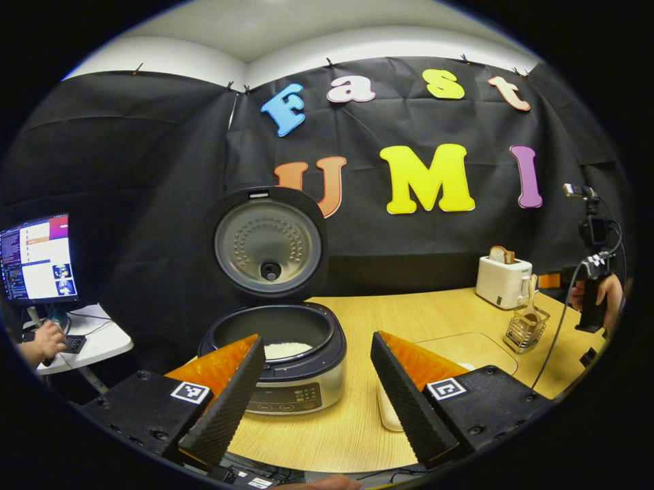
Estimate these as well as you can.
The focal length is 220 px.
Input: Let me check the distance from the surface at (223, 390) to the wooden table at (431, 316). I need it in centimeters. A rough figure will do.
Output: The surface at (223, 390) and the wooden table at (431, 316) sit about 60 centimeters from each other.
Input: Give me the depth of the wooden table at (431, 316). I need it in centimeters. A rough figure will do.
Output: The range from the camera to the wooden table at (431, 316) is 53 centimeters.
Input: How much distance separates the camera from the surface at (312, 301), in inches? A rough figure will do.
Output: In camera coordinates, the surface at (312, 301) has a depth of 31 inches.
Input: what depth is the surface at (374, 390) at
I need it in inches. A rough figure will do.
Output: From the lens, the surface at (374, 390) is about 11 inches away.
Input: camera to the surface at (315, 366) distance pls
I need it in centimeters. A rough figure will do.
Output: The estimated depth of the surface at (315, 366) from the camera is 20 centimeters.
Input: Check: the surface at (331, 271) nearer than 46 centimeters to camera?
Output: no
